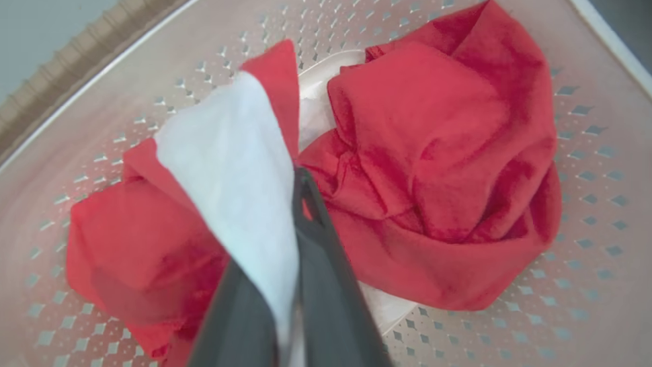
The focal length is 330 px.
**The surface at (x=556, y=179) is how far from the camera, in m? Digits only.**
0.186

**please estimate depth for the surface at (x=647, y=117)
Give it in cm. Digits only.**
14.9

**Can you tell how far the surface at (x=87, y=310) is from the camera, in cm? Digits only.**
17.1

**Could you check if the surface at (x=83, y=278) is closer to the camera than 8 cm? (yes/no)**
no

